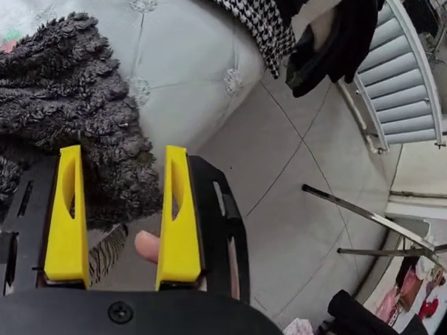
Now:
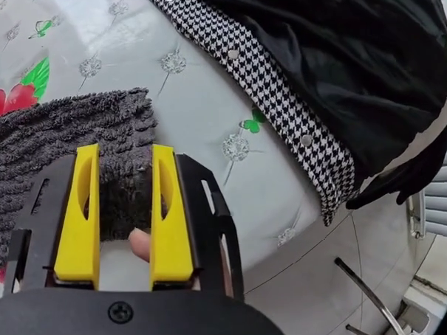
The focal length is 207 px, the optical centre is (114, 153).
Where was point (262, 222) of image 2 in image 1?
[198, 63]
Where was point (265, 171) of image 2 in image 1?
[181, 17]
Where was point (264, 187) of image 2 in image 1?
[185, 30]
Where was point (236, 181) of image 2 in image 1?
[151, 29]
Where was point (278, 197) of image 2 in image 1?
[207, 38]
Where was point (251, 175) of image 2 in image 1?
[167, 22]
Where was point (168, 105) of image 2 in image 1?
out of view
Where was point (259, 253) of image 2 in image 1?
[211, 99]
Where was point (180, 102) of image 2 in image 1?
out of view
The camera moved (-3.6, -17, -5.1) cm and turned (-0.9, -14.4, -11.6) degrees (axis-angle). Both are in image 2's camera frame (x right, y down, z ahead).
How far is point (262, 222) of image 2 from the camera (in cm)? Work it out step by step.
In image 1: (198, 63)
Lens distortion: too large to triangulate
Depth ≈ 22.7 cm
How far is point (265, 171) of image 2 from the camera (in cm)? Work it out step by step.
In image 1: (181, 17)
Lens distortion: too large to triangulate
Depth ≈ 23.4 cm
